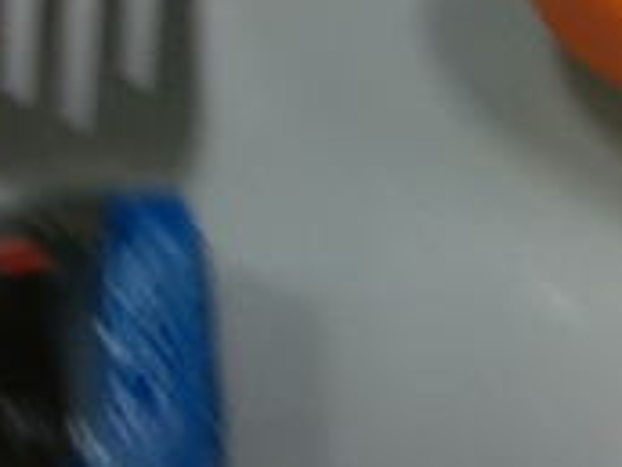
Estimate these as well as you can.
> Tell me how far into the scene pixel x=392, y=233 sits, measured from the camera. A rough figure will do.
It's about 0.19 metres away.
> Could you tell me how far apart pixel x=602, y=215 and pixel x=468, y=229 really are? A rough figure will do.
0.02 metres or so.
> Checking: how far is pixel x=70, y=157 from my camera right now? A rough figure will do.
Roughly 0.19 metres.
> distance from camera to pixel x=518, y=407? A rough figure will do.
Looks like 0.17 metres.
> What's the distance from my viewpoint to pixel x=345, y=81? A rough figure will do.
Pixel x=345, y=81 sits about 0.20 metres away.
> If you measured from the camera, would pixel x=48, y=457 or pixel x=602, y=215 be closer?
Should be pixel x=48, y=457.
